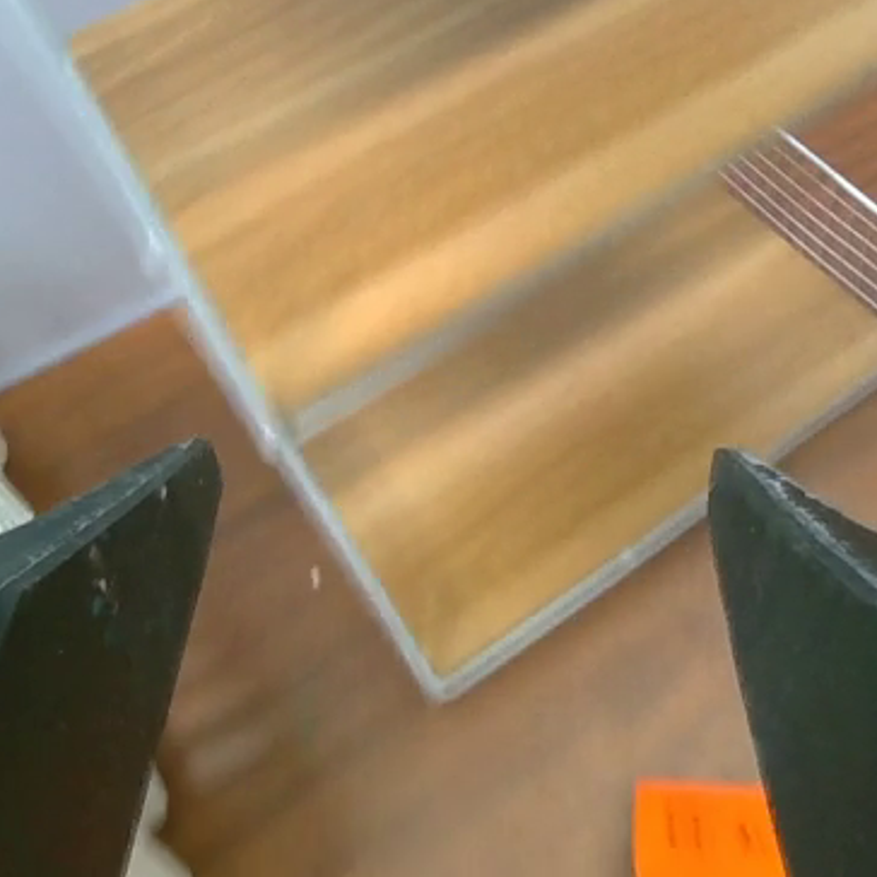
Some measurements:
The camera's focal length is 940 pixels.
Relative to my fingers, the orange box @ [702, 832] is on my right.
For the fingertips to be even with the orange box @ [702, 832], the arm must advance 0.9 centimeters.
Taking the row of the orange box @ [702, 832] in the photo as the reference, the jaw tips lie above it.
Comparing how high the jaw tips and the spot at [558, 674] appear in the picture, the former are higher.
